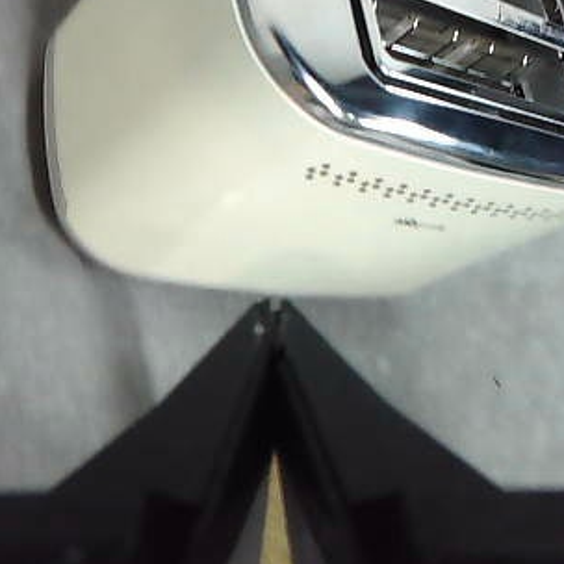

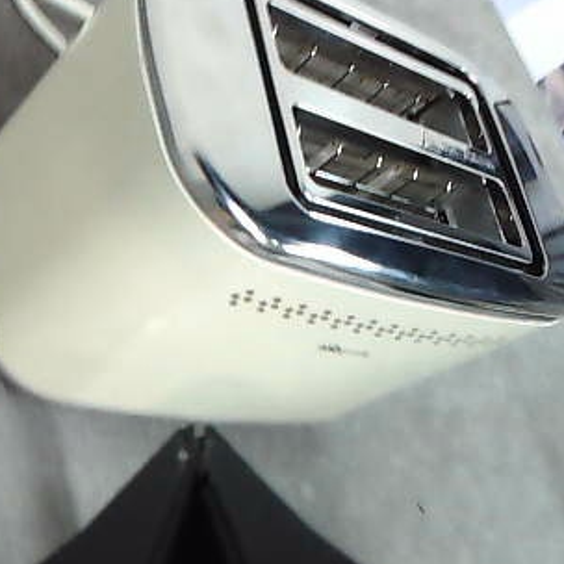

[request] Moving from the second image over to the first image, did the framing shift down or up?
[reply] down
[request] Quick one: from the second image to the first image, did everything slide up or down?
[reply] up
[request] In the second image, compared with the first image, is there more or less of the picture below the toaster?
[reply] less
